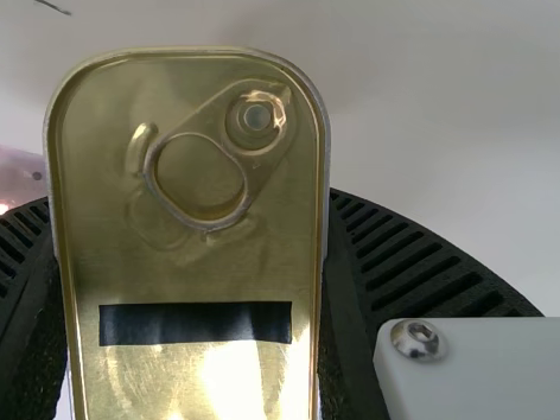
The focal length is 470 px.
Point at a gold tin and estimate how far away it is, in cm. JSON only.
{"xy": [189, 152], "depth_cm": 8.8}
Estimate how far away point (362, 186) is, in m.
0.182
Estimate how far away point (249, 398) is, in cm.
9.5
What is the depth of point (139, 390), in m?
0.094
